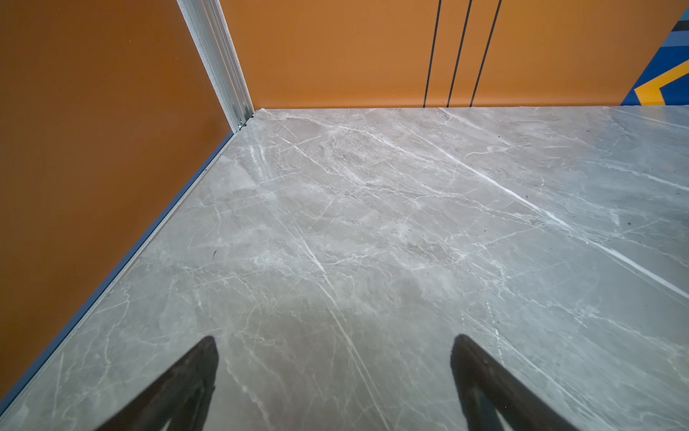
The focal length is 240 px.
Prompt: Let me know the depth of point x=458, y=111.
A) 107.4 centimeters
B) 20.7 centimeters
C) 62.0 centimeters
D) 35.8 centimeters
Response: D

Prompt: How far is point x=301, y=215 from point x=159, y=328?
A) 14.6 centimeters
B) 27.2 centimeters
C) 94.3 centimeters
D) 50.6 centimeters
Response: A

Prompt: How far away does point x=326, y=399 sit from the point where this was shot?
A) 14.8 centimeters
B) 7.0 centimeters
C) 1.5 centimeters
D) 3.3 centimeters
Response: A

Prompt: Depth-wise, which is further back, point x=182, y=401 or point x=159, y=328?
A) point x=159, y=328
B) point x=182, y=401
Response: A

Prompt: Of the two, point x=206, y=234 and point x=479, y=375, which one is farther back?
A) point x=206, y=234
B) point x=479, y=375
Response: A

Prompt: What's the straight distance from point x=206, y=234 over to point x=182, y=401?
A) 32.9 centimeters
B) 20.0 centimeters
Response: B

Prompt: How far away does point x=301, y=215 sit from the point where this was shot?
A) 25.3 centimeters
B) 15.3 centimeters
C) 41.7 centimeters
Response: A

